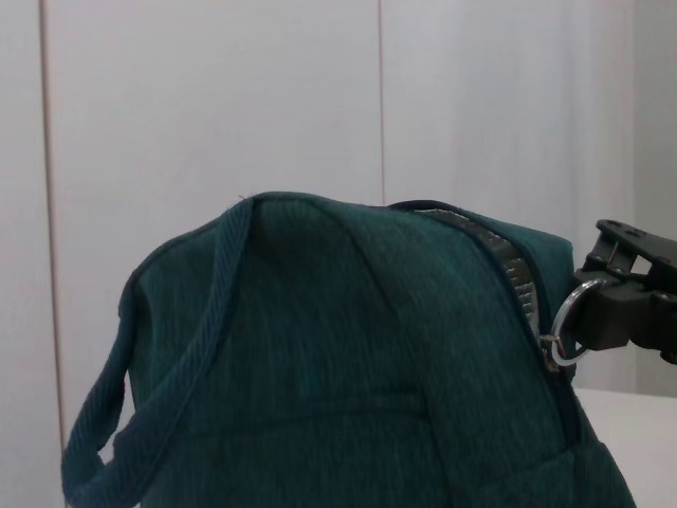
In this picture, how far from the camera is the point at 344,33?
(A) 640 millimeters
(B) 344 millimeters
(A) 640 millimeters
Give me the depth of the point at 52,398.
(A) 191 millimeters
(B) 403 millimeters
(B) 403 millimeters
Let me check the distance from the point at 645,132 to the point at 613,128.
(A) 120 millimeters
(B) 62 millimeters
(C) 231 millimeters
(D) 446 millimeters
(C) 231 millimeters
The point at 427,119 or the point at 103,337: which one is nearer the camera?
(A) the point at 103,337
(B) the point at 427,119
(A) the point at 103,337
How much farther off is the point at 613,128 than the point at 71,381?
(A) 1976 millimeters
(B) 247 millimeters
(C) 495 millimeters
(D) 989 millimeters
(D) 989 millimeters
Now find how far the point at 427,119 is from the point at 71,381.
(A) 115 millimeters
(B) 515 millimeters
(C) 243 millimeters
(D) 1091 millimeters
(B) 515 millimeters
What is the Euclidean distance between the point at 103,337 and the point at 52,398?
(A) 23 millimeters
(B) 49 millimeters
(B) 49 millimeters
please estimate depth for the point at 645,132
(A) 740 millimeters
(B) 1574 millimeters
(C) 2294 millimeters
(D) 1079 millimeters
(B) 1574 millimeters
